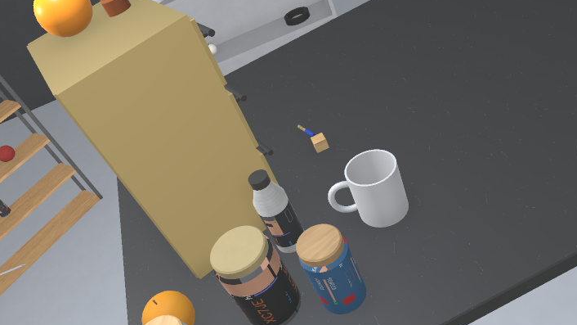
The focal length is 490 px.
more distant of the block seen at <319, 142> / the jar seen at <256, 277> = the block
more distant of the spot at pixel <293, 243> / the spot at pixel <386, 313> = the spot at pixel <293, 243>
more distant of the spot at pixel <492, 123> / the spot at pixel <279, 309> = the spot at pixel <492, 123>
lens-to-cylinder seen at <116, 3> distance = 722 millimetres
the jar seen at <256, 277> → the cylinder seen at <116, 3> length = 450 millimetres
